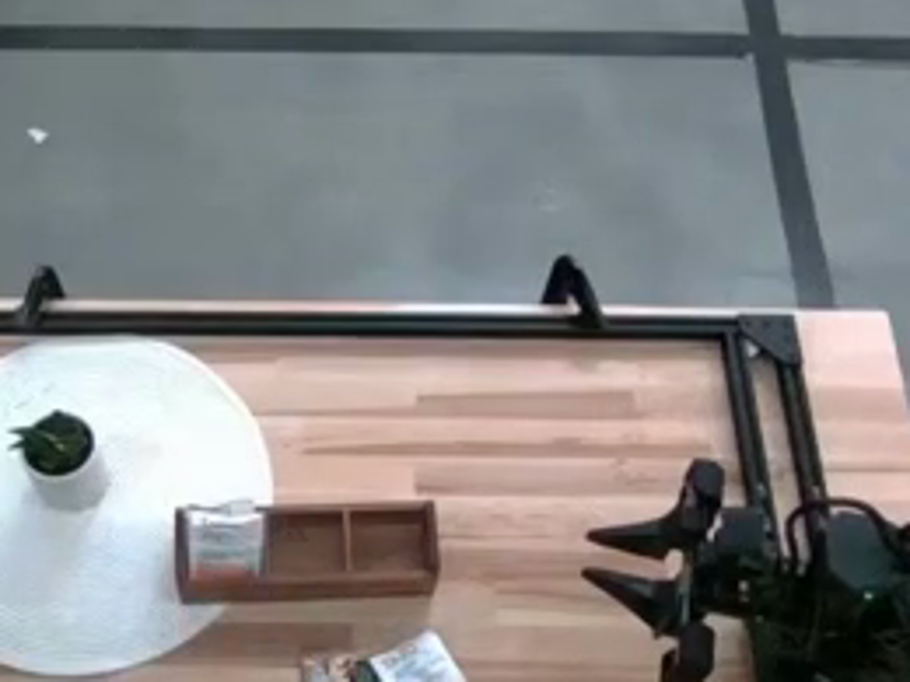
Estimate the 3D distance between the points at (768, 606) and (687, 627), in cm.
7.7
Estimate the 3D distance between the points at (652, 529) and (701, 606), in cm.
7.1
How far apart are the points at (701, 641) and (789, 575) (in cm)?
9.6
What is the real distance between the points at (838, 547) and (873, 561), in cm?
2.5
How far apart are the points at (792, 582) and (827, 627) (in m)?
0.045
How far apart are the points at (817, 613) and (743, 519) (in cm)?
10.5
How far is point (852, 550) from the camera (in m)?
0.787
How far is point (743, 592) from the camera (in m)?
0.815
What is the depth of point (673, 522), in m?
0.885
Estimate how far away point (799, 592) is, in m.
0.854
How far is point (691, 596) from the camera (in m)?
0.869
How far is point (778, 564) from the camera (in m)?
0.863
